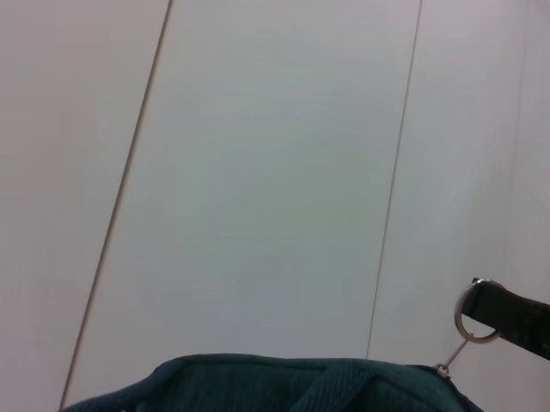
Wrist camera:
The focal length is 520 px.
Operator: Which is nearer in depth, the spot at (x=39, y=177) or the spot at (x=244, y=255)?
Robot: spot at (x=39, y=177)
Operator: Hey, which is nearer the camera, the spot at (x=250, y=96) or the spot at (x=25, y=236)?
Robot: spot at (x=25, y=236)
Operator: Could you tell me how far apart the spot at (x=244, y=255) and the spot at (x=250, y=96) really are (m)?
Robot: 0.161
